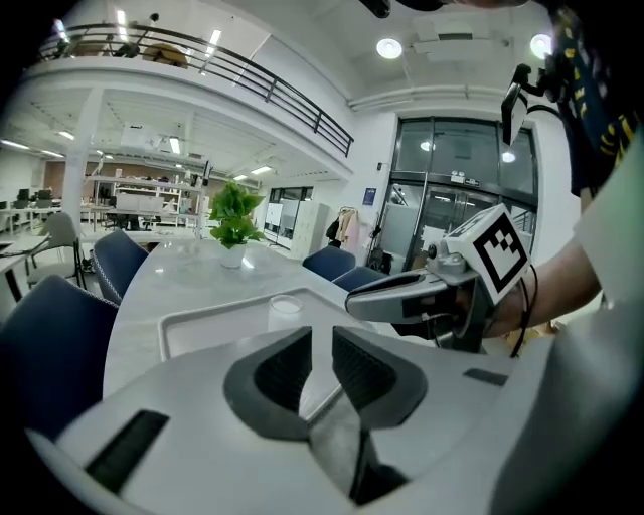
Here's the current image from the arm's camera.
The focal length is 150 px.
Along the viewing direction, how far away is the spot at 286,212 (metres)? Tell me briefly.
The distance from the camera to the spot at 286,212 is 6.084 m.
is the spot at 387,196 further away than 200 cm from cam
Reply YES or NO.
YES
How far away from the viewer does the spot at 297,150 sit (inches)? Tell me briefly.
In this image, the depth of the spot at 297,150 is roughly 110.5 in.
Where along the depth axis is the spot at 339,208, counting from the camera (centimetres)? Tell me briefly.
The camera sees the spot at 339,208 at a depth of 437.4 cm.
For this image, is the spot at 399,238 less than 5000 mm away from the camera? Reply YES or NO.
YES
